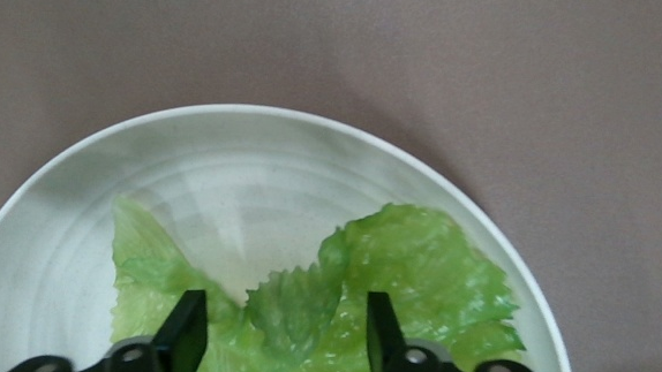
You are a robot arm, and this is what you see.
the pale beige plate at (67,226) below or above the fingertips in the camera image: above
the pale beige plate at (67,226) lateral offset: left by 8.1 centimetres
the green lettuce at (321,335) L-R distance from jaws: right by 1.3 centimetres
